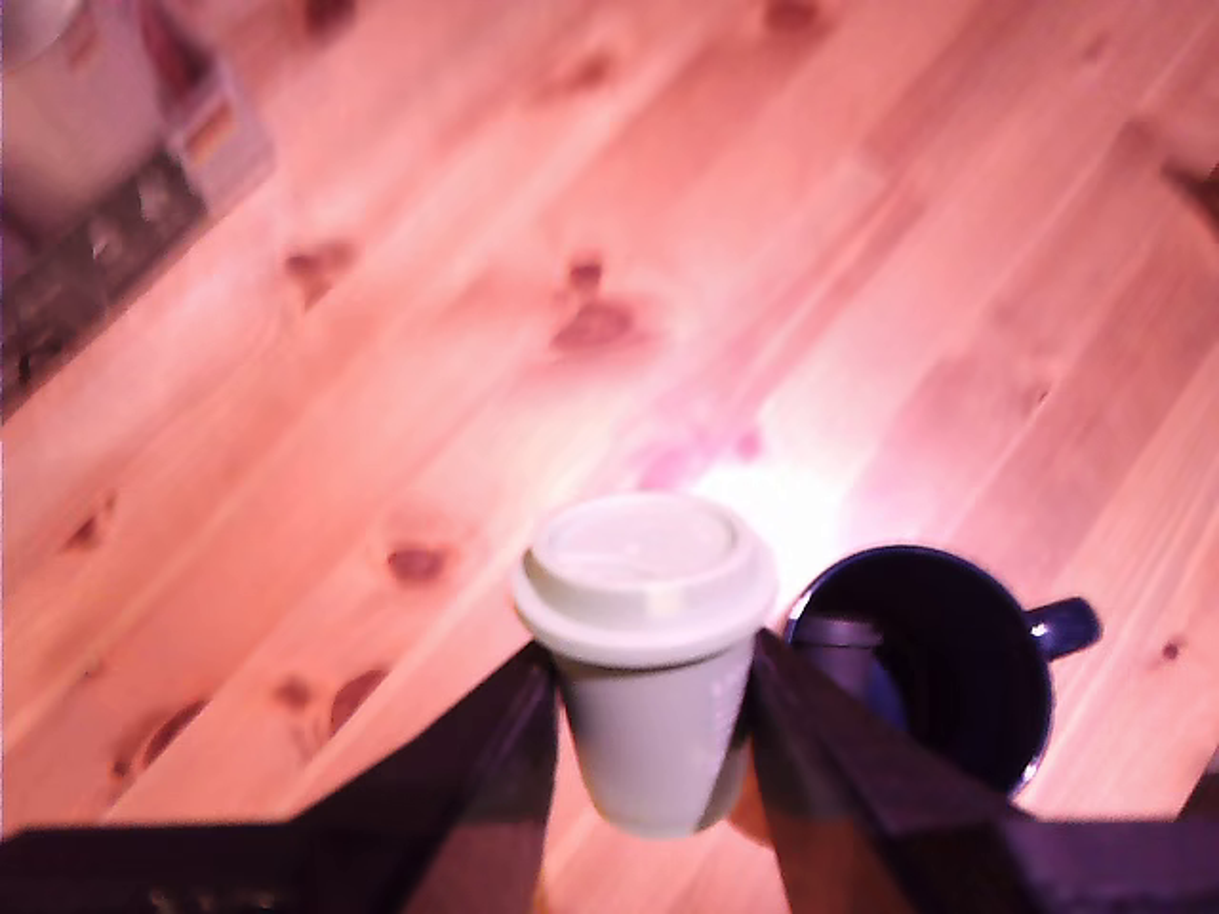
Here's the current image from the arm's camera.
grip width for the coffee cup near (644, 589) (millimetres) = 30
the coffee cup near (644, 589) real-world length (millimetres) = 48
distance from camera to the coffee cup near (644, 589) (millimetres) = 101
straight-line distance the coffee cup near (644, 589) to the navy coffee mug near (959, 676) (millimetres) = 243
